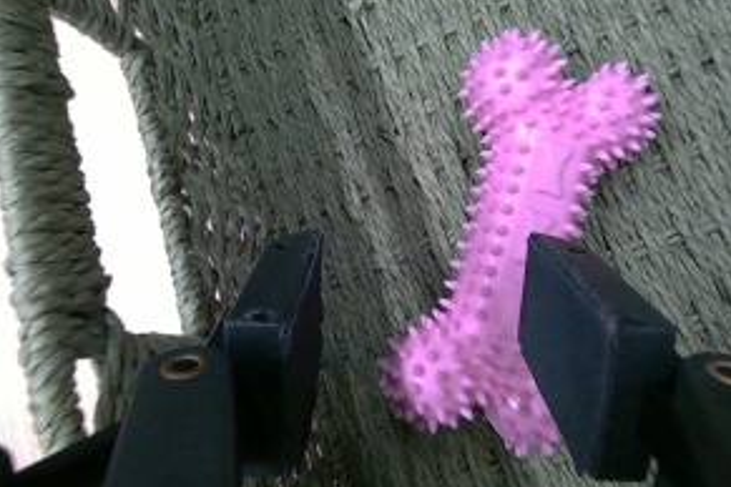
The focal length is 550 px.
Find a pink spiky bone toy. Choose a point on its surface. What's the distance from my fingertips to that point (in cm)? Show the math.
Where the fingertips would meet: at (411, 265), depth ≈ 11.2 cm
Pink spiky bone toy: at (563, 129), depth ≈ 16.0 cm
Ahead = object depth - fingertip depth = 16.0 - 11.2 = 4.8 cm
Right of the fingertips ≈ 4.9 cm
Down from the fingertips ≈ -3.7 cm
Straight-line distance = sqrt(ahead^2 + right^2 + down^2) = sqrt(4.8^2 + 4.9^2 + (-3.7)^2) = 7.8 cm
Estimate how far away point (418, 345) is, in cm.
15.4
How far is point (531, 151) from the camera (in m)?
0.159
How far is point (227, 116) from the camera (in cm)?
20.8
